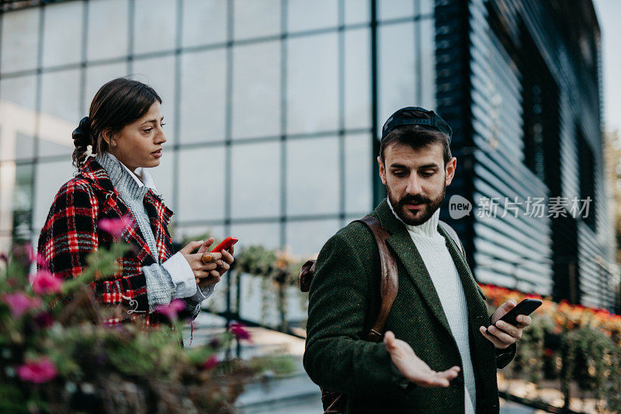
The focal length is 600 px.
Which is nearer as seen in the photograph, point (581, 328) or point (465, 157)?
point (581, 328)

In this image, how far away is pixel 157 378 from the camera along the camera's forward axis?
89 centimetres

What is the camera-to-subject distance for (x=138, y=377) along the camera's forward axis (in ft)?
2.94

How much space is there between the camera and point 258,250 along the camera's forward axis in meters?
6.60

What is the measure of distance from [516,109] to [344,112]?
327 cm

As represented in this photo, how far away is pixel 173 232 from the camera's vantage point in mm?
6918

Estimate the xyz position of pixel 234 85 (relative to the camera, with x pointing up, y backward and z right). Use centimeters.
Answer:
(238, -1173, -148)

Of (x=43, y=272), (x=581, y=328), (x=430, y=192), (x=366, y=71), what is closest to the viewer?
(x=43, y=272)

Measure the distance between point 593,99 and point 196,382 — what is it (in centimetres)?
2880

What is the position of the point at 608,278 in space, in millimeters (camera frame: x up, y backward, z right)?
(-1548, -13008, 6470)

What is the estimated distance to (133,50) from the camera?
12750mm

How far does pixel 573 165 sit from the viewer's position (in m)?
17.6

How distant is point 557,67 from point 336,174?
848 centimetres

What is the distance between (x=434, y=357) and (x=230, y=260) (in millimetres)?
726

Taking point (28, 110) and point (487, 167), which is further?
point (28, 110)

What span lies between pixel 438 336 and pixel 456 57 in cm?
759

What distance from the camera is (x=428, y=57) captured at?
942cm

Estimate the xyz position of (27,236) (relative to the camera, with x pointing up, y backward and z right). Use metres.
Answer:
(-0.62, -12.52, -5.91)

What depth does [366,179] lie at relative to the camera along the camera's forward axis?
35.3ft

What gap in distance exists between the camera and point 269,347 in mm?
1161

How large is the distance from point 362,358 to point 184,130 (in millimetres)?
10826

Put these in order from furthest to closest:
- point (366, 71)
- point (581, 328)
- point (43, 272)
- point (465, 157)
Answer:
point (366, 71)
point (465, 157)
point (581, 328)
point (43, 272)

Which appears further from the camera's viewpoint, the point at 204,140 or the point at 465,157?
the point at 204,140
